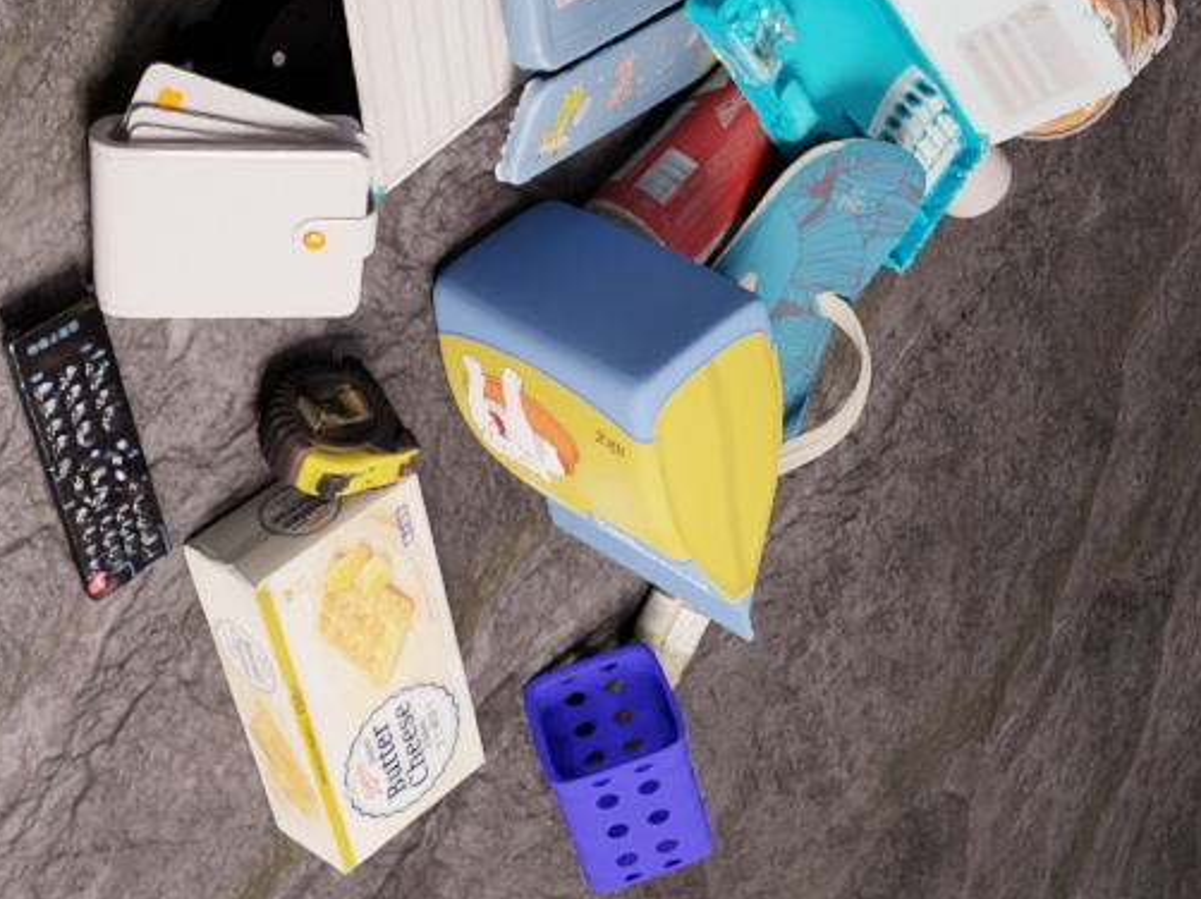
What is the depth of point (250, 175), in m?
0.903
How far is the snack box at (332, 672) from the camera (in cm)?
111.3
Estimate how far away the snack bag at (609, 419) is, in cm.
112.9
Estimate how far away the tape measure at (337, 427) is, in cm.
103.6
